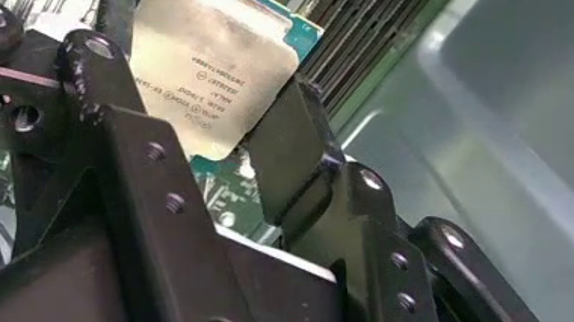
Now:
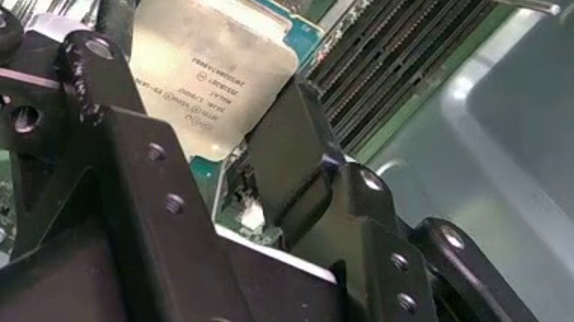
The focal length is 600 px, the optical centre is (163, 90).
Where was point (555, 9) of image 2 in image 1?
out of view
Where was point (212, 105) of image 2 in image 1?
moved
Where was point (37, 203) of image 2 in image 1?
on the gripper
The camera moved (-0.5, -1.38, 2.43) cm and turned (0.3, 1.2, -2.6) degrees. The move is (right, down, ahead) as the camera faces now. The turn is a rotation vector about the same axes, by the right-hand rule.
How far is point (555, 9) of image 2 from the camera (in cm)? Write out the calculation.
Same point in image 1: out of view, so can't triangulate
Depth by eye ~ 20.9 cm
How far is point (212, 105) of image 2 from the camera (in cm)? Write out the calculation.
Same point in image 1: it moved, so can't triangulate
Depth by eye ~ 15.2 cm
